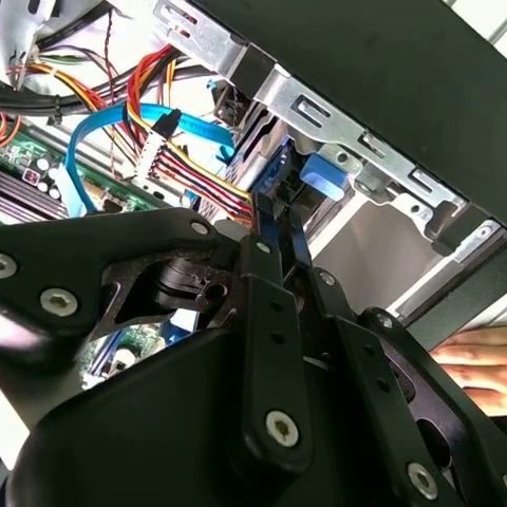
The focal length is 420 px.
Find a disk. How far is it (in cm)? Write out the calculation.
Pixel: (312, 174)
Edge pixels: (304, 163), (344, 191)
Size in the image = √((344 − 304)² + (191 − 163)²) = 49 px
Physical size ≈ 1.7 cm
Depth = focal length × physical size / size in the image = 420 × 1.7 / 49 = 14.6 cm
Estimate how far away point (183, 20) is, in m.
0.116
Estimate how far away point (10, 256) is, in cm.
7.3
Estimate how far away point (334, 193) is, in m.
0.152
